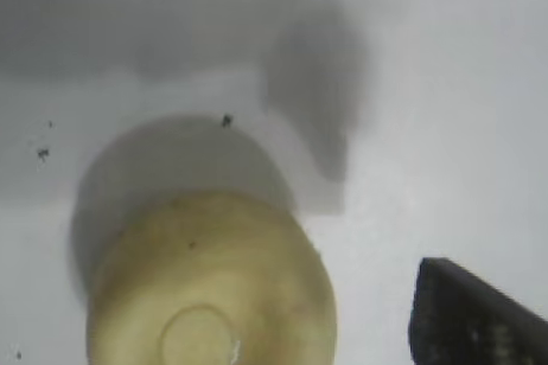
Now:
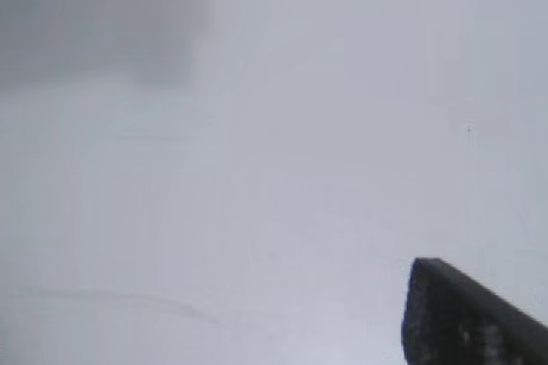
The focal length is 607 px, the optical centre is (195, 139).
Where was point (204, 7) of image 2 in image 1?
out of view
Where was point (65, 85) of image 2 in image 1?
out of view
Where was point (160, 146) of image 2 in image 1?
out of view
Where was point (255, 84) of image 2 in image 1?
out of view
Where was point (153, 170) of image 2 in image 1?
out of view
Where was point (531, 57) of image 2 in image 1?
out of view
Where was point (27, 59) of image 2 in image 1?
out of view
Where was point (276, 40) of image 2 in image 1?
out of view
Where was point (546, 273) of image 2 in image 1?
out of view
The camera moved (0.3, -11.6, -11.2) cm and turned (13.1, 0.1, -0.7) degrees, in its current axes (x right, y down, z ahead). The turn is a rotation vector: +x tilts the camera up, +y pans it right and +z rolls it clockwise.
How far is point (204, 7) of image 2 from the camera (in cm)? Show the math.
In image 1: out of view, so can't triangulate
Depth by eye ≈ 27.4 cm
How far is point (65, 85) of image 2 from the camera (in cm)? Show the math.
In image 1: out of view, so can't triangulate
Depth by eye ≈ 27.0 cm
